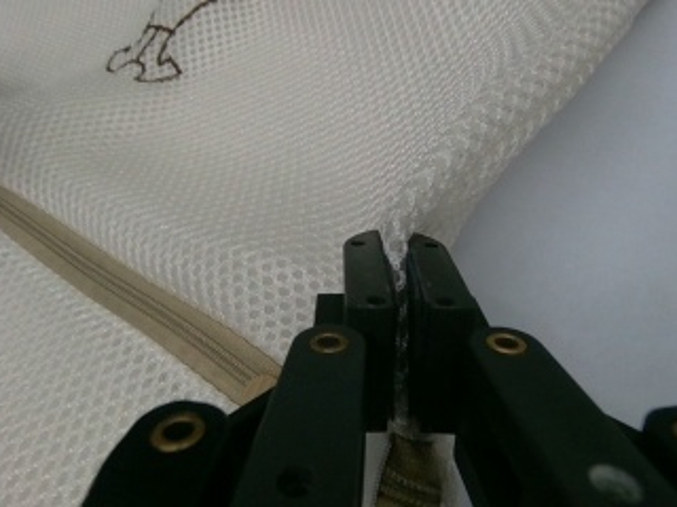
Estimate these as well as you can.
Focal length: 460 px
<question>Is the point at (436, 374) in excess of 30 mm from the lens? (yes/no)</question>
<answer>yes</answer>
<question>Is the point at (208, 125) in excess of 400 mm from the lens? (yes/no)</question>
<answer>no</answer>
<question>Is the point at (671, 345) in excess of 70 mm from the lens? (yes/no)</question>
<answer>yes</answer>
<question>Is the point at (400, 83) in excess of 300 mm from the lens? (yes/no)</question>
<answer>no</answer>
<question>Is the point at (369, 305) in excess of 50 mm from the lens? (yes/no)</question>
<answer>yes</answer>
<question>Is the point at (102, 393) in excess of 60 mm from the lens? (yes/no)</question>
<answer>yes</answer>
